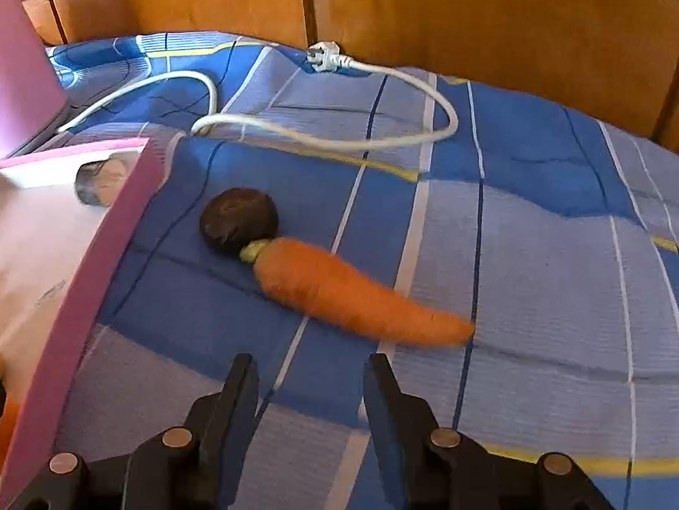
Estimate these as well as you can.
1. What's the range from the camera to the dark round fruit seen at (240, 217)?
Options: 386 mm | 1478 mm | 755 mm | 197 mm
197 mm
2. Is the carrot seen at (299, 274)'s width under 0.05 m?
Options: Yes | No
Yes
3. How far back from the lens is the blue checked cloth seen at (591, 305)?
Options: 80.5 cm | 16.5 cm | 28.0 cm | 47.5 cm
16.5 cm
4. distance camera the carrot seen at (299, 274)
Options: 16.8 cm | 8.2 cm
16.8 cm
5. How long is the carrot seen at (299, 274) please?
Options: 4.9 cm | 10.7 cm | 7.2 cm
10.7 cm
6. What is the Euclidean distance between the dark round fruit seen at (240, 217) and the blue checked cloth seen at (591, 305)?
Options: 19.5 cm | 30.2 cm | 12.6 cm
19.5 cm
